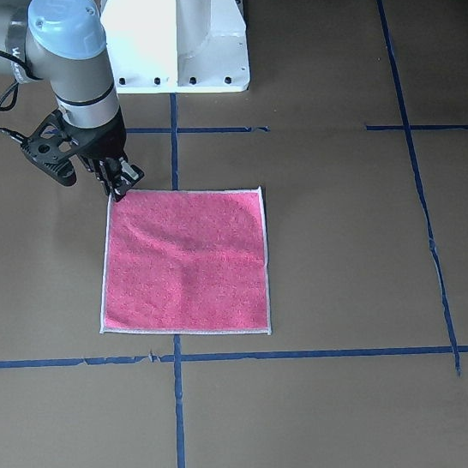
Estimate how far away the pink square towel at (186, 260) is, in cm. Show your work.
Physical size ~ 24.6 cm
Endpoints: (104, 260), (267, 261)
Apparent size = sqrt((267 - 104)**2 + (261 - 260)**2) = 163 px
Focal length ~ 590 px
Distance from the camera = focal length * physical size / apparent size = 590 * 24.6 / 163 = 89.0 cm
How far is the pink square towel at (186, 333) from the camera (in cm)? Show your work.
Physical size ~ 24.3 cm
Endpoints: (101, 333), (271, 333)
Apparent size = 271 - 101 = 170 px
Distance from the camera = focal length * physical size / apparent size = 590 * 24.3 / 170 = 84.3 cm
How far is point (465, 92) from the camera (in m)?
1.063
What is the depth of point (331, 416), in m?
0.811
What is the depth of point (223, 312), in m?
0.865
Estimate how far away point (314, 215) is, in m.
0.942
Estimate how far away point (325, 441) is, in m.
0.798
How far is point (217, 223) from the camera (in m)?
0.924
